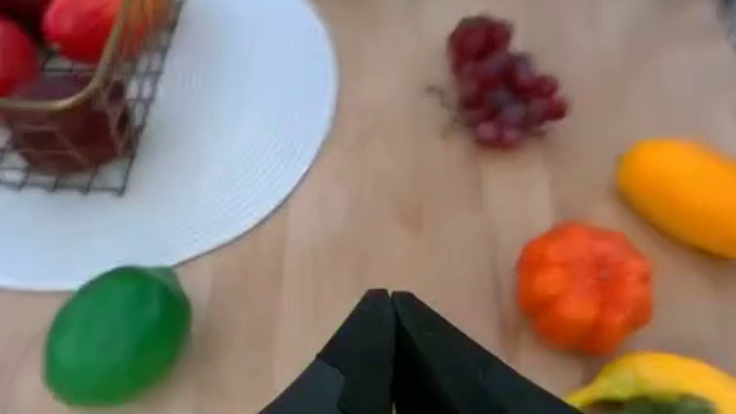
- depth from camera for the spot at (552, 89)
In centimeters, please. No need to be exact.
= 39
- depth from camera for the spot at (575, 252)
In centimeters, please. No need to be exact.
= 30
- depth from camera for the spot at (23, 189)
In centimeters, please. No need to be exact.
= 37
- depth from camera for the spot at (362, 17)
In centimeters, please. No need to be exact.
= 48
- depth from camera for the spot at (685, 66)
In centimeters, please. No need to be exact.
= 46
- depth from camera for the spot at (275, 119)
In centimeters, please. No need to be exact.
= 42
